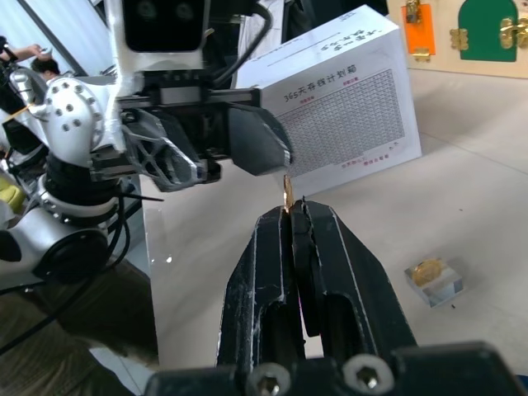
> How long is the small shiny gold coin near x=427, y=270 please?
close to 1.0 in
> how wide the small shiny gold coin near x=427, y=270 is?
The small shiny gold coin near x=427, y=270: about 0.6 in.
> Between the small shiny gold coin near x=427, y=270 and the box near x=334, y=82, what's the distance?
Around 7.2 in.
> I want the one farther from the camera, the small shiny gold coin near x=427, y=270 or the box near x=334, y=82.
The box lies farther out.
